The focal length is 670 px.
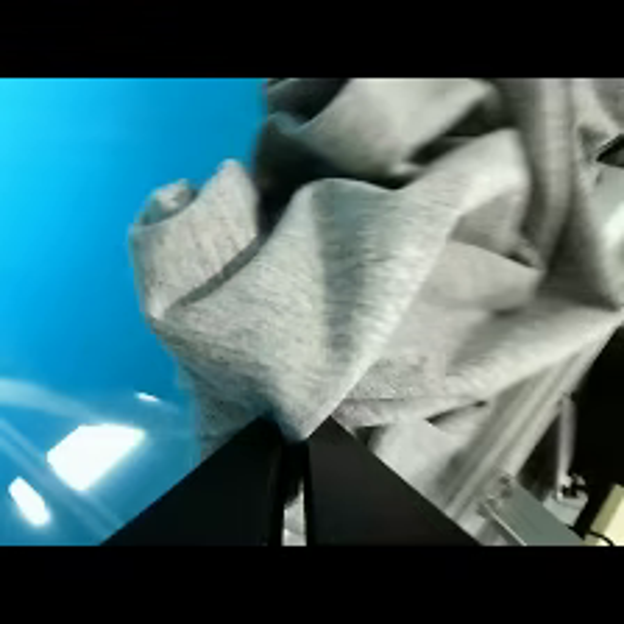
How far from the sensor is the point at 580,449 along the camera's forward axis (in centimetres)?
58.7

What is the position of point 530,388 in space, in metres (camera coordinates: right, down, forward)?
(0.185, 0.051, 0.517)

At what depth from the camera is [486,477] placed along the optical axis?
0.472 meters

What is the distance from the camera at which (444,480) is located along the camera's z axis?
464 millimetres

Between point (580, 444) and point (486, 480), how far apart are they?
16.1 cm

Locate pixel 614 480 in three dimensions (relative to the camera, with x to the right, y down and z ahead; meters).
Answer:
(0.281, 0.137, 0.582)

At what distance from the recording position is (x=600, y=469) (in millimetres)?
585

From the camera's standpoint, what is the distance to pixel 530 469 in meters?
0.584

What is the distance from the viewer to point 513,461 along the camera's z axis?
48.4 cm

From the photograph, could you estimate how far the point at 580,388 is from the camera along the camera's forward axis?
54.2 cm

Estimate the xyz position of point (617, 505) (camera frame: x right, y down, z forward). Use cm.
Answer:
(37.1, 20.8, 76.1)

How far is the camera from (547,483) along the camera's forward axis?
0.602 meters

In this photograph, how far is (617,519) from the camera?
757 millimetres
